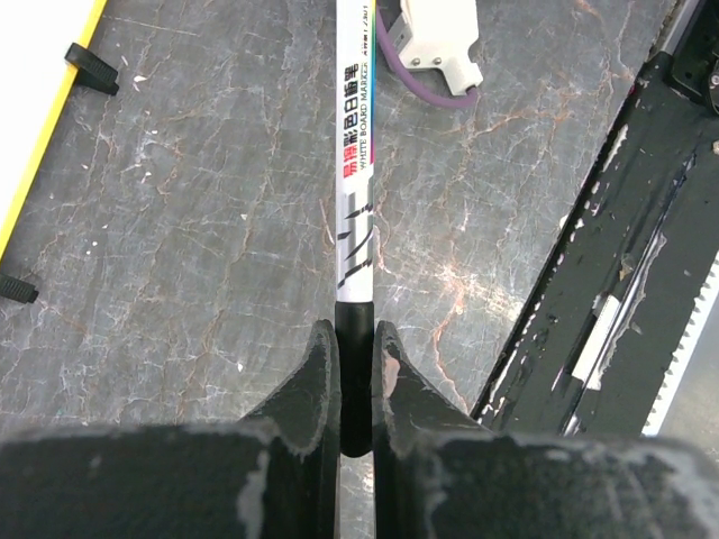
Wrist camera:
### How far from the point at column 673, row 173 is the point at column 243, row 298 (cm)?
35.3 cm

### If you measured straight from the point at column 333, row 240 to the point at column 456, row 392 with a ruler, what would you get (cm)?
14.2 cm

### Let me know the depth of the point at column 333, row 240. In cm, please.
35.5 cm

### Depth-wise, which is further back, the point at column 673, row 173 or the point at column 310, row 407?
the point at column 673, row 173

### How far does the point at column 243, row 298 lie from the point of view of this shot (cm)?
34.3 cm

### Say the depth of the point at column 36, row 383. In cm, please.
32.3 cm

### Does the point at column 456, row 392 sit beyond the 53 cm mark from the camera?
no

